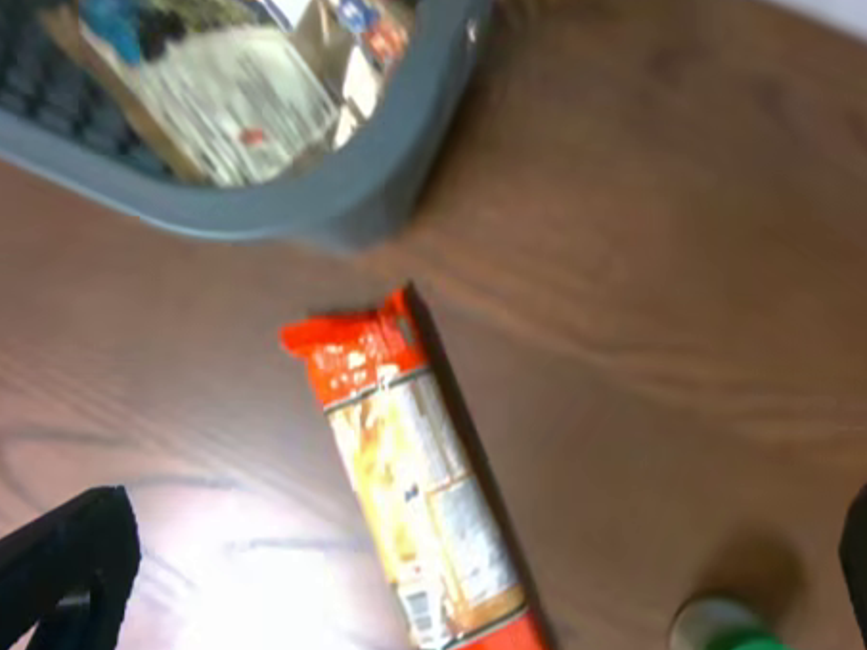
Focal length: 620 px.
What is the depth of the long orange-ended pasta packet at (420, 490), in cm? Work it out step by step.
Real span ≈ 8.0 cm
Edge pixels: (365, 513), (471, 470)
Apparent span = √((471 - 365)² + (513 - 470)²) = 114 px
Depth = focal length × real span / apparent span = 620 × 8.0 / 114 = 43.5 cm
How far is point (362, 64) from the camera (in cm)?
40.0
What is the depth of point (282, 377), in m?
0.469
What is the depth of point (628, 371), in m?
0.480
